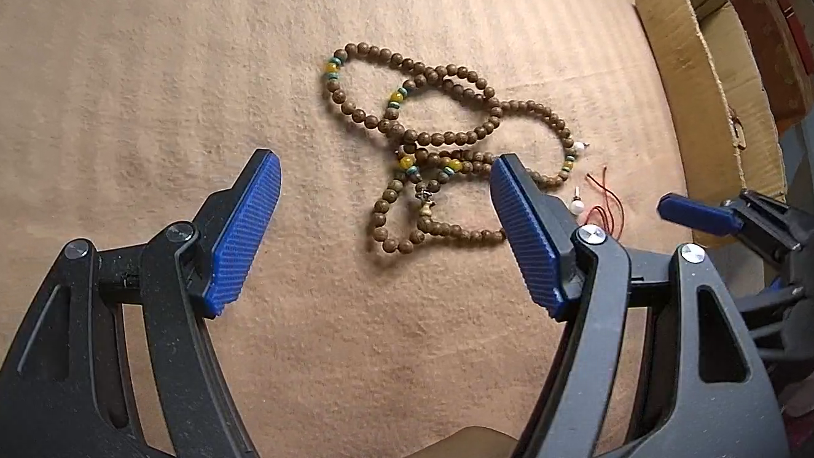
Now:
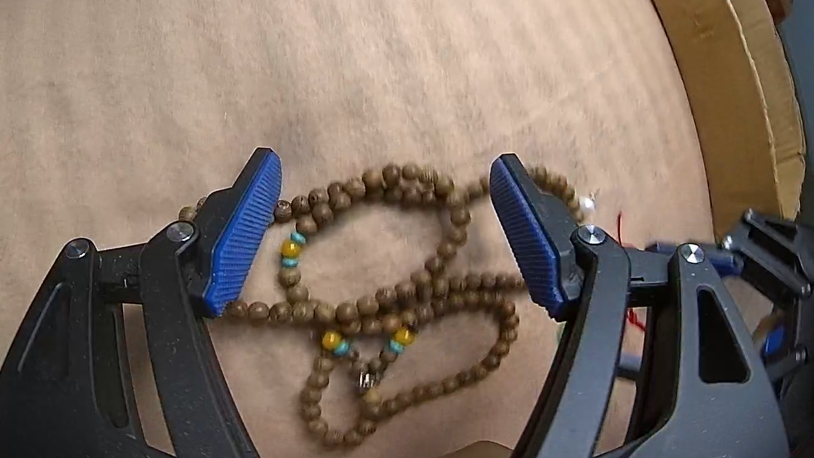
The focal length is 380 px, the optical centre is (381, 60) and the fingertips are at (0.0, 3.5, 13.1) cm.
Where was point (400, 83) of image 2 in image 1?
[468, 36]
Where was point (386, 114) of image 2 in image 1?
[458, 48]
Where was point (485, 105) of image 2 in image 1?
[516, 62]
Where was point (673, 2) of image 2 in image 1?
[663, 43]
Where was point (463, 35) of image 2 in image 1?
[507, 22]
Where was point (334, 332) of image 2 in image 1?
[410, 155]
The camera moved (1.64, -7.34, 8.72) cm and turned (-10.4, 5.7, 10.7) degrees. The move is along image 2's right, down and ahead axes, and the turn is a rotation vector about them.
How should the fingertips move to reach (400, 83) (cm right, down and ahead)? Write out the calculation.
Match in image 1: (468, 36)
Lens distortion: small
Without the rotation = (468, 36) rotated by (10.4, -5.7, -10.7) degrees = (419, -46)
Shift in y = -46 - 83 = -129 px
Pixels from centre = -46 - 60 = -106 px
Depth = (focal length × move down - pixels from centre × move ahead) / shift = (380 × (-7.34) - (-106) × 8.72) / (-129) = (-2789.2 - (-924.32)) / (-129) = -1864.88 / (-129) = 14.5 cm
Right of the camera = (x - centre x) × depth / focal length = (400 - 381) × 14.5 / 380 = 0.7 cm
Down from the camera = (y - centre y) × depth / focal length = (83 - 60) × 14.5 / 380 = 0.9 cm
Offset = (right, down, depth) - fingertips = (0.7, 0.9, 14.5) - (0.0, 3.5, 13.1) = (0.7, -2.6, 1.4) cm
Would closing now pinch that exact spot? no
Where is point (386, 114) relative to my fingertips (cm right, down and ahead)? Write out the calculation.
Match in image 1: (458, 48)
Lens distortion: small
Without the rotation = (458, 48) rotated by (10.4, -5.7, -10.7) degrees = (411, -32)
Shift in y = -32 - 114 = -146 px
Pixels from centre = -32 - 60 = -92 px
Depth = (focal length × move down - pixels from centre × move ahead) / shift = (380 × (-7.34) - (-92) × 8.72) / (-146) = (-2789.2 - (-802.24)) / (-146) = -1986.96 / (-146) = 13.6 cm
Right of the camera = (x - centre x) × depth / focal length = (386 - 381) × 13.6 / 380 = 0.2 cm
Down from the camera = (y - centre y) × depth / focal length = (114 - 60) × 13.6 / 380 = 1.9 cm
Offset = (right, down, depth) - fingertips = (0.2, 1.9, 13.6) - (0.0, 3.5, 13.1) = (0.2, -1.6, 0.5) cm
Would closing now pinch that exact spot? maybe
